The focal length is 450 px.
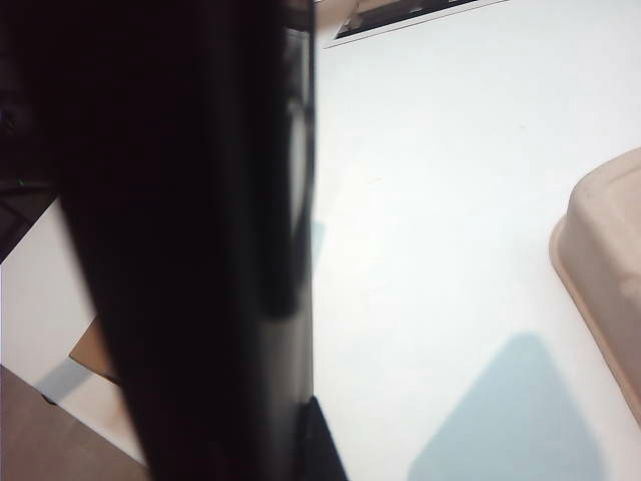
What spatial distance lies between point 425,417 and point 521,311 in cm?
8.7

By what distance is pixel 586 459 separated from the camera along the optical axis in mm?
220

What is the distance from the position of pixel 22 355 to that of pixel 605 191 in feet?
2.151

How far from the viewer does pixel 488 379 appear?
26.6 centimetres

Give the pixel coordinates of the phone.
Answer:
(200, 241)

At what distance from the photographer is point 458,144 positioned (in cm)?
39.8

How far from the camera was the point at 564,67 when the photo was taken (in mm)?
387

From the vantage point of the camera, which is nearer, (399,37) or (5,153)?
(5,153)

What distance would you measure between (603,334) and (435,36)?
398mm

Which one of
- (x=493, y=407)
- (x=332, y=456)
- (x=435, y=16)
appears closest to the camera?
(x=332, y=456)

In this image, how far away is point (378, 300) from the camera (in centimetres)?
34.1

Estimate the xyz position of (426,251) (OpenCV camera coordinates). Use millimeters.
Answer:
(76, 9, 345)

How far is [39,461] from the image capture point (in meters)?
1.513

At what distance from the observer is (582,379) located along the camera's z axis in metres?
0.241

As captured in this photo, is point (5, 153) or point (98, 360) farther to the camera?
point (98, 360)

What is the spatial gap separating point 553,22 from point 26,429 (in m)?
2.004

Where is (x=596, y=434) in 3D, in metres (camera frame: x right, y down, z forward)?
(0.132, 0.096, 0.223)

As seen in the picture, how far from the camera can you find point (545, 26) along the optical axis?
0.432 m
